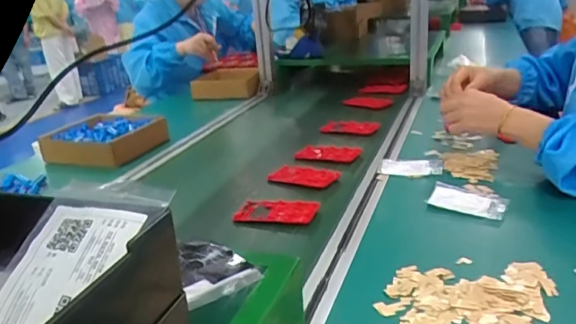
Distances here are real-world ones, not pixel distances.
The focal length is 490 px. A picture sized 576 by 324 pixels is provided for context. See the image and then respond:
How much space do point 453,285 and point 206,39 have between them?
3.941ft

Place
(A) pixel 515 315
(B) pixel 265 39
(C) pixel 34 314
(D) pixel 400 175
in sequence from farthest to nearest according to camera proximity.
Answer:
(B) pixel 265 39, (D) pixel 400 175, (A) pixel 515 315, (C) pixel 34 314

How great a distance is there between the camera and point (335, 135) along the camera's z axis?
106.1 centimetres

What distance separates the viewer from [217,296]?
14.52 inches

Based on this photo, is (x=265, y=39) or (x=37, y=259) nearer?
(x=37, y=259)

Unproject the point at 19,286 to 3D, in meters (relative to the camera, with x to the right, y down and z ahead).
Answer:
(-0.135, 0.062, 0.244)

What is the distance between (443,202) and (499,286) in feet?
0.610

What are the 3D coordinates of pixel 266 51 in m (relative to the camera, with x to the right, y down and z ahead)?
(-0.065, -0.326, 1.442)

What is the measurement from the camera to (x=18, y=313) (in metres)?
0.235

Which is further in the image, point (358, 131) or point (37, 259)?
point (358, 131)

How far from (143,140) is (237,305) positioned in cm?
76.1

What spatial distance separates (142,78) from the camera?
1.626 meters

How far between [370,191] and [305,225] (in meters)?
0.146

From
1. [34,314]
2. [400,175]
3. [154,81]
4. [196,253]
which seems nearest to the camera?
[34,314]

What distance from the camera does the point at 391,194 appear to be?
77.8 cm

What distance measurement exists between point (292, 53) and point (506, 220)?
1.118 m

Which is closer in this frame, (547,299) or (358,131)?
(547,299)

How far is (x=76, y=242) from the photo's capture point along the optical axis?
25.4 centimetres

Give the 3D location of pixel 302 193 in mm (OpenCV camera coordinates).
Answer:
(25, 53, 833)

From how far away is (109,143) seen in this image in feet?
3.144

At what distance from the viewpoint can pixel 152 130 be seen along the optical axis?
1069 mm

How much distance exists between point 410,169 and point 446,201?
14.8 centimetres

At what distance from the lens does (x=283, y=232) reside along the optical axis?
678mm
